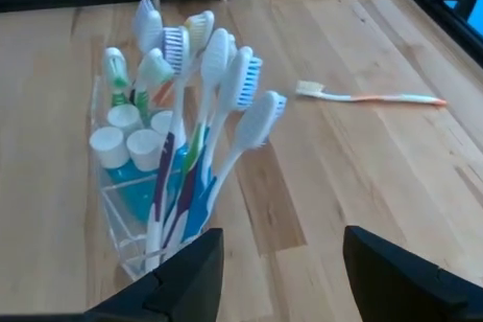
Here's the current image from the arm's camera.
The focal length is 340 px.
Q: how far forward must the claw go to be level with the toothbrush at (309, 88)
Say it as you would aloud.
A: thirty-three centimetres
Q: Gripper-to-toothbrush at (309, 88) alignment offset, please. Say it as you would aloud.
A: five centimetres to the right, two centimetres up
